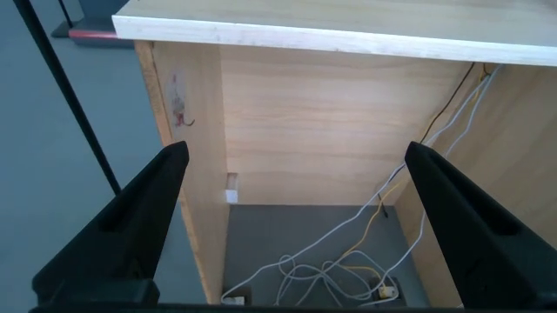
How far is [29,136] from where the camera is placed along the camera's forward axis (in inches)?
51.75

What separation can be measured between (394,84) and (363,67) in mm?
117

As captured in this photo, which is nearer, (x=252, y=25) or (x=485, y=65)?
(x=252, y=25)

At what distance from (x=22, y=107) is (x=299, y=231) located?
143.3 centimetres

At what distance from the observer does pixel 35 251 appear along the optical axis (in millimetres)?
1029

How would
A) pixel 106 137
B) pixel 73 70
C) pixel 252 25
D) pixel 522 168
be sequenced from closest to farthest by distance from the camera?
1. pixel 252 25
2. pixel 522 168
3. pixel 106 137
4. pixel 73 70

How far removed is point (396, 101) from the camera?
0.877m

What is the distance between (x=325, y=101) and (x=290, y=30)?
25.88 inches

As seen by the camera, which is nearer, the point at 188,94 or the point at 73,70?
the point at 188,94

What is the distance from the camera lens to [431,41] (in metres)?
0.232

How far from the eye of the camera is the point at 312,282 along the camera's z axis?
1036mm

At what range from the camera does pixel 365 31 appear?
228mm

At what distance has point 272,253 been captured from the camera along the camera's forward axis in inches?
42.70

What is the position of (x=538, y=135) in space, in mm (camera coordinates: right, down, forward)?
(596, -66, 675)

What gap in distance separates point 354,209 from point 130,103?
4.011ft

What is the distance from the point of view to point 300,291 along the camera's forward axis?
1014mm

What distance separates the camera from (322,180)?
112.5cm

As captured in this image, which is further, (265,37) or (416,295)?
(416,295)

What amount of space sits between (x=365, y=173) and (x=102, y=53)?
1.664 meters

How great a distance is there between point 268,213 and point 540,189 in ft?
2.726

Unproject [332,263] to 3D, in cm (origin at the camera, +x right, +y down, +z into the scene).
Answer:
(19.8, 36.8, 108.0)

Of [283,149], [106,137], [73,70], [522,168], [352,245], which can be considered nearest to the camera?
[522,168]

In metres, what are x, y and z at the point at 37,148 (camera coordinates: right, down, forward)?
(-1.049, -0.069, 1.286)
